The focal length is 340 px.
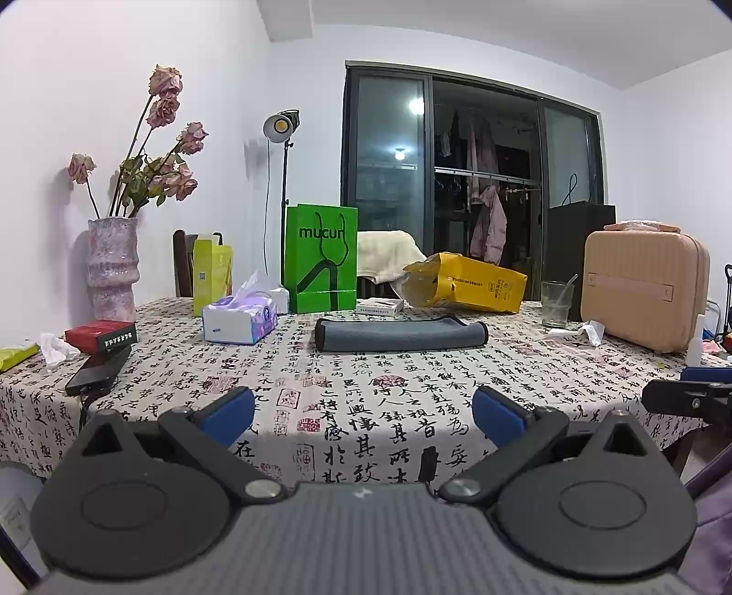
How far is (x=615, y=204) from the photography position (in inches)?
95.62

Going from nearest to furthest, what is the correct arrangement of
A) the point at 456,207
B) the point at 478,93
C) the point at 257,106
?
the point at 257,106 → the point at 478,93 → the point at 456,207

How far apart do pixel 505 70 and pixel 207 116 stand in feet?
7.794

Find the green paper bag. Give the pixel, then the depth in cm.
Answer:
(320, 259), 85.2 cm

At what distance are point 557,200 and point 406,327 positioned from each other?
8.598 feet

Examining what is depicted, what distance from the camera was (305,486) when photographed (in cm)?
5.9

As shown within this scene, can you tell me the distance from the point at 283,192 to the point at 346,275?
54.26 inches

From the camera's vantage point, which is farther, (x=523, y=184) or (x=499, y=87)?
(x=523, y=184)

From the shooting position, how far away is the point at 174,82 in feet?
1.642

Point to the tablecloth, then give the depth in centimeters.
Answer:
(412, 389), 40.2 centimeters

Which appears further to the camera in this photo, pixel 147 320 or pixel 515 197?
pixel 515 197

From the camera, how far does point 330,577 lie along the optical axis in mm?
38

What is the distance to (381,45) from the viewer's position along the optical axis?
2.091 m

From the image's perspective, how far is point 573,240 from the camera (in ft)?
2.608

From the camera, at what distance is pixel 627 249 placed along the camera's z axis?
54.5 centimetres

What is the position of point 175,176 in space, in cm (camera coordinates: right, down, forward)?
(-40.4, -27.5, 61.4)

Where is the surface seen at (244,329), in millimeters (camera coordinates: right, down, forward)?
(-200, 41, 547)

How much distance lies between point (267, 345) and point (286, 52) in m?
2.514

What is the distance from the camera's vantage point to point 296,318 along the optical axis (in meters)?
0.782
